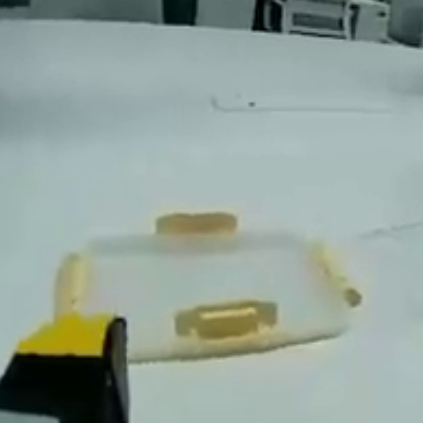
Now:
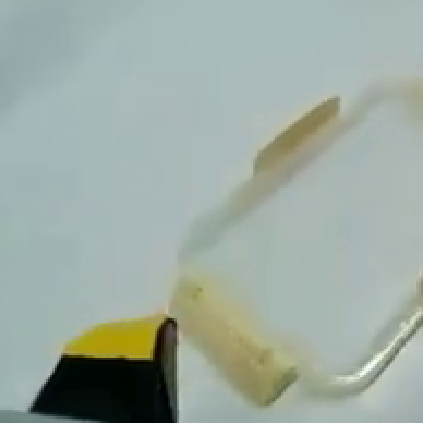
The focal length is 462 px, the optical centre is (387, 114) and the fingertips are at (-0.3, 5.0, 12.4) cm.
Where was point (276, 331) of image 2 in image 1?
[94, 307]
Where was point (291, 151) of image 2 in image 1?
[187, 234]
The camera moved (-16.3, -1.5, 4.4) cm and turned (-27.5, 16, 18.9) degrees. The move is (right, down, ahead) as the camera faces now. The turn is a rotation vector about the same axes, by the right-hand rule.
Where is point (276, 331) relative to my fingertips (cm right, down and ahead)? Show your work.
Match in image 1: (94, 307)
Lens distortion: too large to triangulate
Depth ≈ 17.8 cm
Right of the camera ≈ -4.8 cm
Down from the camera ≈ 9.3 cm
Offset = (right, down, depth) − fingertips = (-4.8, 9.3, 17.8) − (-0.3, 5.0, 12.4) = (-4.5, 4.3, 5.4) cm
Would closing now pinch that exact spot? no
